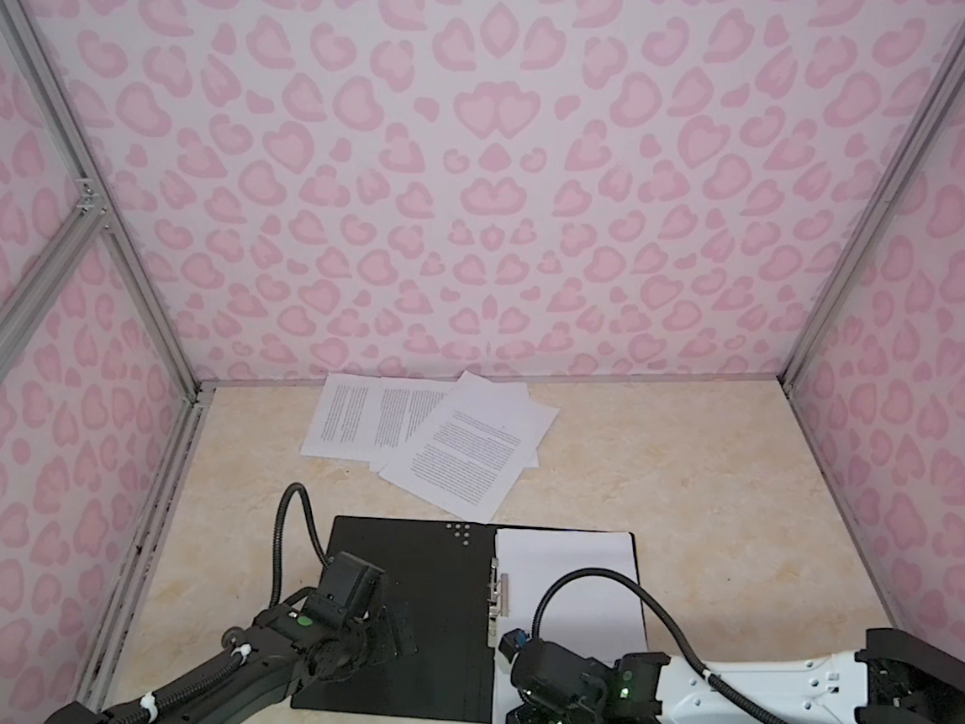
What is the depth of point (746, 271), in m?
1.086
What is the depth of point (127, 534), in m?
1.068
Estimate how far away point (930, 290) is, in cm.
92.0
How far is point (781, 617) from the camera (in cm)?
92.6
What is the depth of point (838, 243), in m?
1.044
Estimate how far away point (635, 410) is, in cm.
119.0
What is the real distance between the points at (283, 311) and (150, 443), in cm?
34.5
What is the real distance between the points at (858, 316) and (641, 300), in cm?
35.9
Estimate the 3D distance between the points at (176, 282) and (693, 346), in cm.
95.7
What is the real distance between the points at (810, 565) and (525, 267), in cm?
66.2
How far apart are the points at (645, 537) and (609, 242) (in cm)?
48.8
